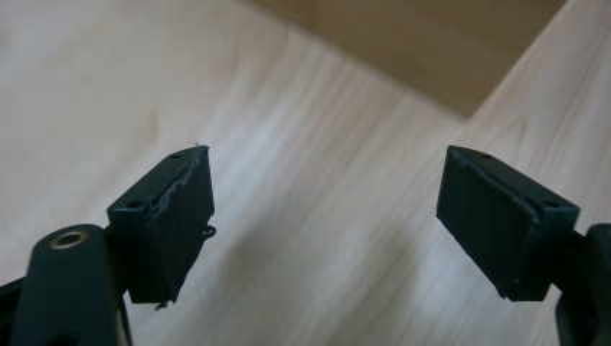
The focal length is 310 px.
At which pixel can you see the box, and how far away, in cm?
[425,43], 12.4 cm

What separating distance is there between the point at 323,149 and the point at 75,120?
4.34 inches

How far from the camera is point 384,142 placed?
134 mm

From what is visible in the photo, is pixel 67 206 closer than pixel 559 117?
Yes

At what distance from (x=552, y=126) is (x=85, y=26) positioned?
0.23 metres

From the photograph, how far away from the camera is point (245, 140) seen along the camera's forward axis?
0.13 m

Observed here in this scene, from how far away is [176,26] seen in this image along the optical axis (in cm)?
16.3

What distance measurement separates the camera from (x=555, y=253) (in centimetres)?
6.9

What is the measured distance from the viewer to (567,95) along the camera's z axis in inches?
5.72

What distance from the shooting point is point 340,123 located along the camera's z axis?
5.41 inches

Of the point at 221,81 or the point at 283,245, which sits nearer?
the point at 283,245

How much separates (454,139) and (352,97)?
48 mm

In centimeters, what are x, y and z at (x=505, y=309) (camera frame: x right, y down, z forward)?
(6.8, 4.6, 10.5)

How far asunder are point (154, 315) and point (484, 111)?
0.16 metres

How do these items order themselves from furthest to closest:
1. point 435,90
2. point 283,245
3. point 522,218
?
point 435,90
point 283,245
point 522,218

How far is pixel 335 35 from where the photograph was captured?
150mm

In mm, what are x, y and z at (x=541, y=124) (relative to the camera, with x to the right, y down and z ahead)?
(106, -21, 138)

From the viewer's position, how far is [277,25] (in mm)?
164
